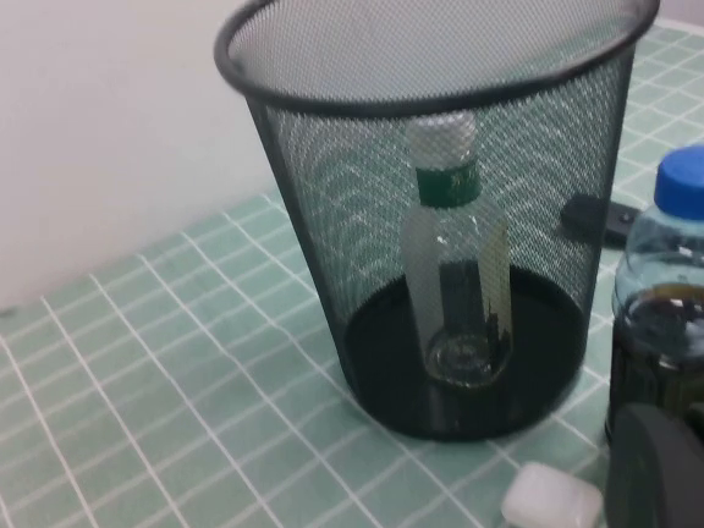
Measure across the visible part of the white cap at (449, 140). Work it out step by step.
Real size ≈ 3.0 cm
Edge pixels: (410, 147), (474, 137)
Apparent size = √((474 - 410)² + (147 - 137)²) = 65 px
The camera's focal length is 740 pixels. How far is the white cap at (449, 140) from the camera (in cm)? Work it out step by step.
Depth = focal length · real size / apparent size = 740 · 3.0 / 65 = 34.2 cm
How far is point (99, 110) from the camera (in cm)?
65.5
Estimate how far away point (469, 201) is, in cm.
37.0
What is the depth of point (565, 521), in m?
0.423
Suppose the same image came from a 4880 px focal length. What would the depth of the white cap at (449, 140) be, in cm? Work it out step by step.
Depth = focal length · real size / apparent size = 4880 · 3.0 / 65 = 225.2 cm
